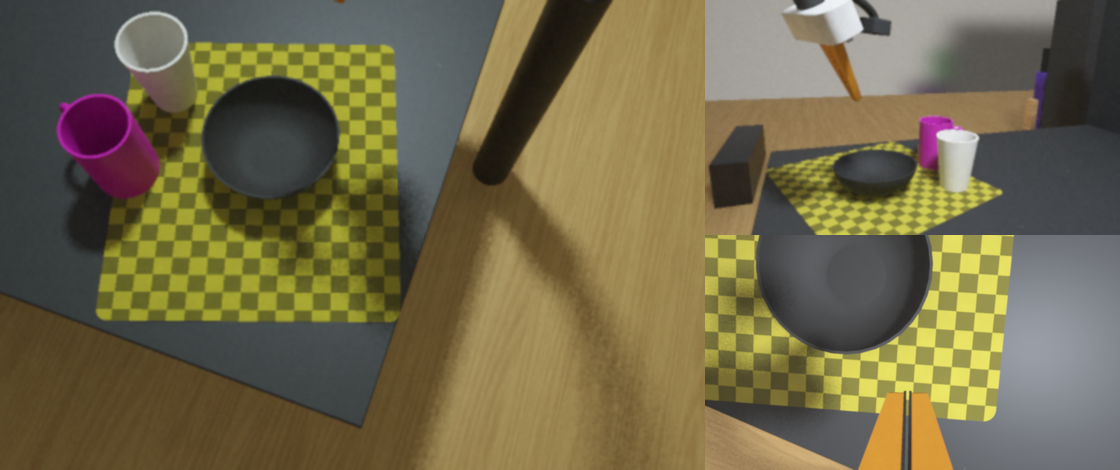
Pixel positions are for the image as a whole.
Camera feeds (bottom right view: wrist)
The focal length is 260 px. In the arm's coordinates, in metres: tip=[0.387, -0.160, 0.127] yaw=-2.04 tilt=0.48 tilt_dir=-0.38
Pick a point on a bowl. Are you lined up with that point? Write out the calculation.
Bowl: pixel (844, 286)
Where the gripper would land: (917, 351)
Gap right in the image: about -0.086 m
Gap up in the image: about 0.074 m
Image right, in the arm's axes = (cos(yaw), sin(yaw)) = (cos(-2.04), sin(-2.04)) = (-0.452, -0.892)
Image up, in the arm's axes = (-sin(yaw), cos(yaw)) = (0.892, -0.452)
Move = gap right * image right + gap up * image up = -0.086 * (-0.452, -0.892) + 0.074 * (0.892, -0.452) = (0.105, 0.043) m
New position = tip + move = (0.387, -0.160) + (0.105, 0.043) = (0.492, -0.117) m
Distance to move = sqrt(0.105^2 + 0.043^2) = 0.113 m
Lined up (within 0.02 m)? 0.113 >= 0.02, so no
